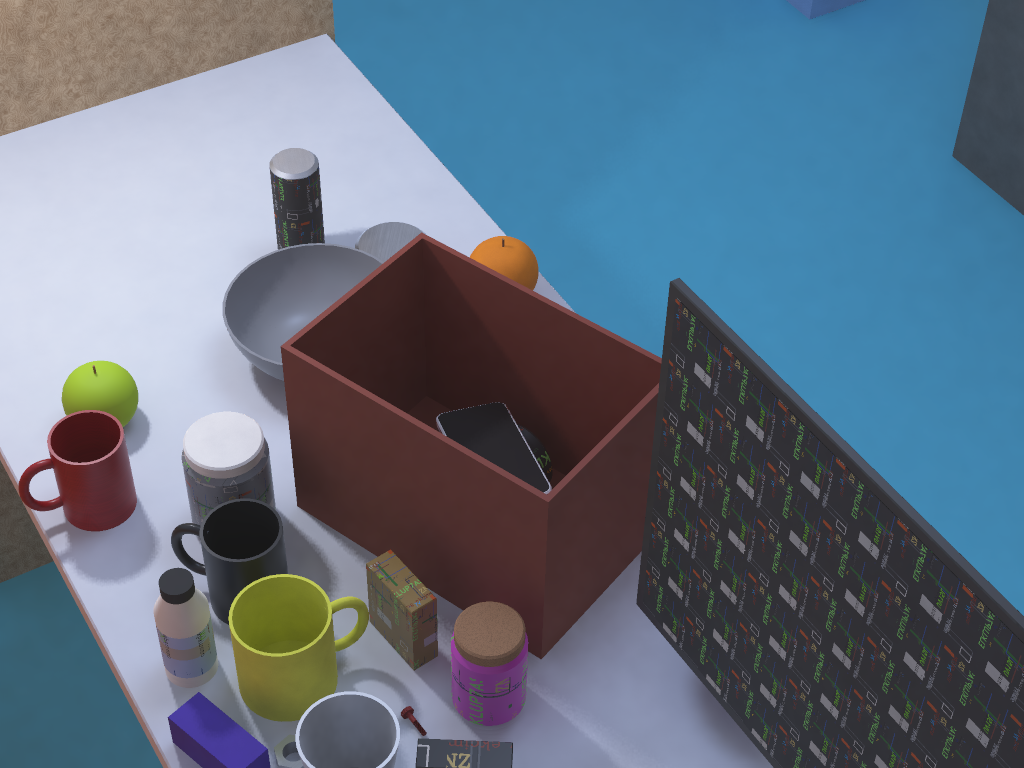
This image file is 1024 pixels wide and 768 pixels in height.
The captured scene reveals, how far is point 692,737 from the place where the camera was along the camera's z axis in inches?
63.41

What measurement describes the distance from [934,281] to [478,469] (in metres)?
1.833

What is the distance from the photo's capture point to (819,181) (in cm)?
338.3

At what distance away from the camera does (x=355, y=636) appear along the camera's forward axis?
1643 millimetres

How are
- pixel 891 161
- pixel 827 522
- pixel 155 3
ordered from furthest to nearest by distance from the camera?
pixel 891 161
pixel 155 3
pixel 827 522

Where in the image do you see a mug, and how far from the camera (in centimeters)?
(234, 539), 170.1 centimeters

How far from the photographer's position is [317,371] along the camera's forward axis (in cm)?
162.1

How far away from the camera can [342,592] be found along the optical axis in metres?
1.718

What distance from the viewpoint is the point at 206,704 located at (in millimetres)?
1580

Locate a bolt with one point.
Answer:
[409, 715]

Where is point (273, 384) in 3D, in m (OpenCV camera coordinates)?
(-0.250, 0.001, 1.909)

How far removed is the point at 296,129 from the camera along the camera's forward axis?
2.215 metres

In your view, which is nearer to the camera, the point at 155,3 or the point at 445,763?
the point at 445,763

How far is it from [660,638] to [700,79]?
210.4 centimetres

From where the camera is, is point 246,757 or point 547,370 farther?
point 547,370

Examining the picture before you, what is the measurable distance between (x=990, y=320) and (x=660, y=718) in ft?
5.581

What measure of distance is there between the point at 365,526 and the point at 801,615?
1.843ft

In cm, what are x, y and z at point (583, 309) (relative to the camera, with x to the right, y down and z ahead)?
(12.3, -12.8, 312.8)

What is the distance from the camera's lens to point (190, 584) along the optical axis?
5.137 ft
